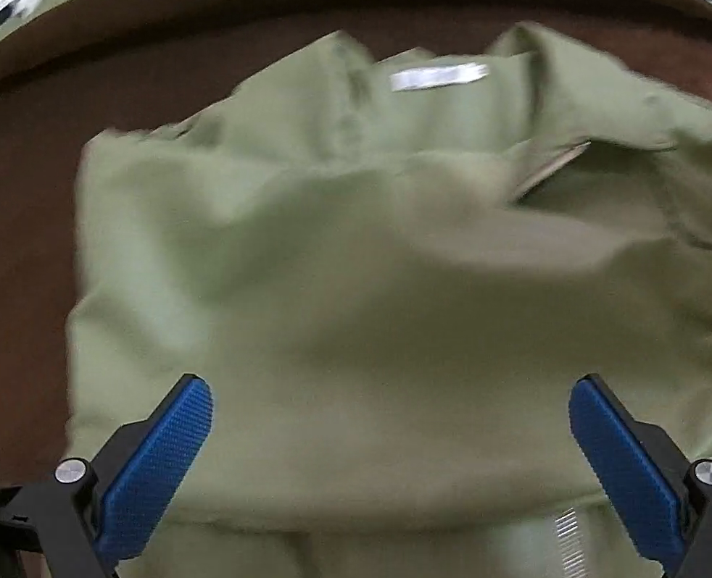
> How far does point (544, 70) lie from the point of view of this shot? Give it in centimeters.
Around 27.1 centimeters
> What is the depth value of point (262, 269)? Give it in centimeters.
Around 21.4 centimeters
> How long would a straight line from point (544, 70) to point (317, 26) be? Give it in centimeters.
Around 21.1 centimeters
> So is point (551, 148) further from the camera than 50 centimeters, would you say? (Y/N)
N
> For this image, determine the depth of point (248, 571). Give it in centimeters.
Around 17.4 centimeters
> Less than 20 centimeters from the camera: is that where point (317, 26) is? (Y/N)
N
